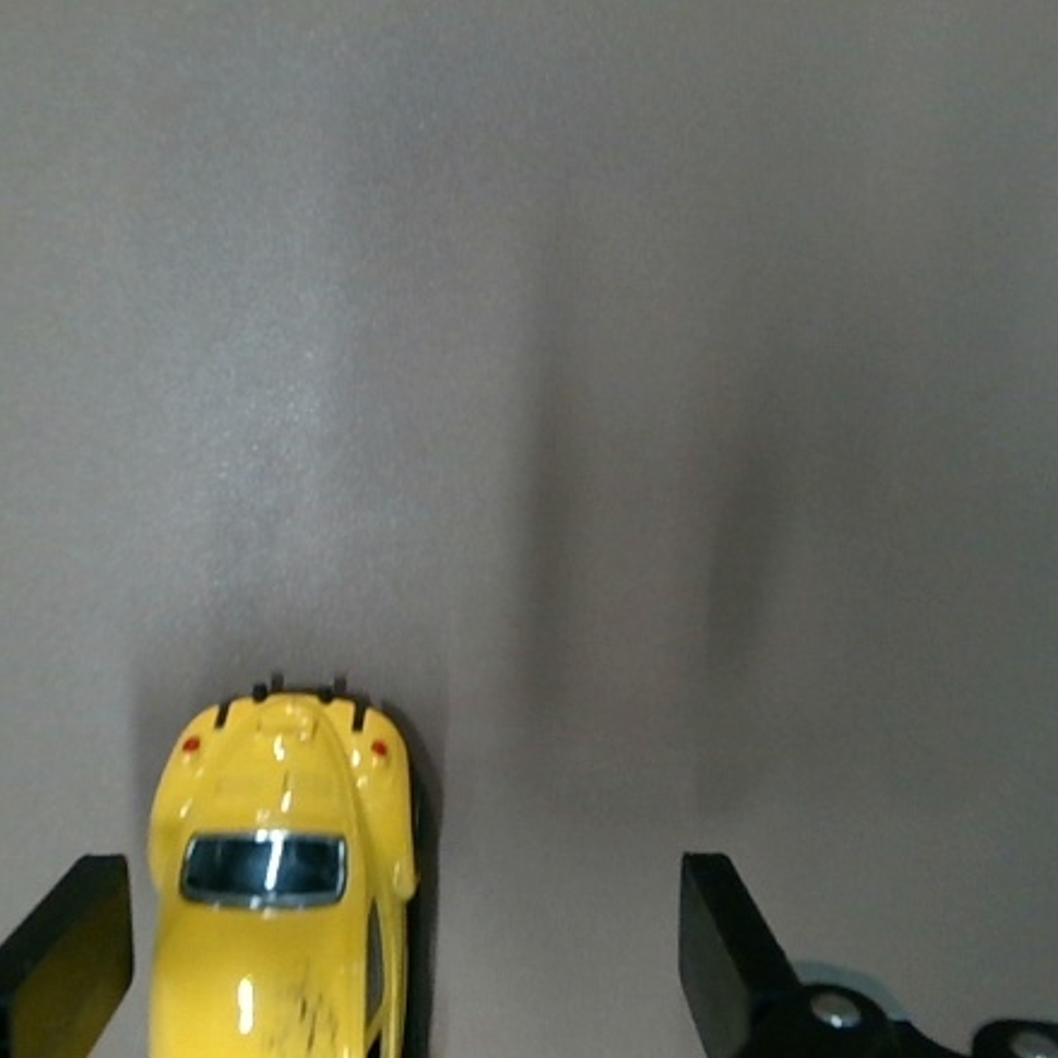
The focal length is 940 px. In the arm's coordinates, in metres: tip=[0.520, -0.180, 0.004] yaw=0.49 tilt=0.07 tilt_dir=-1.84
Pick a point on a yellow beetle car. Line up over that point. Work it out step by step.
Yellow beetle car: pixel (284, 893)
Going straight down, the gripper lands at: (408, 872)
Gap right in the picture ≈ -0.017 m
Gap up in the picture ≈ 0.008 m (as if seen from straight overhead; perspective puts the point's pixel below the landing spot)
Picture right, in the arm's axes = (cos(yaw), sin(yaw)) = (cos(0.49), sin(0.49)) = (0.882, 0.471)
Picture up, in the arm's axes = (-sin(yaw), cos(yaw)) = (-0.471, 0.882)
Move = gap right × picture right + gap up × picture up = -0.017 × (0.882, 0.471) + 0.008 × (-0.471, 0.882) = (-0.019, -0.001) m
Goal = tip + move = (0.520, -0.180) + (-0.019, -0.001) = (0.501, -0.181) m
Length of the move = √((-0.019)² + (-0.001)²) = 0.019 m
Already lined up (within 0.02 m)? 0.019 < 0.02, so yes
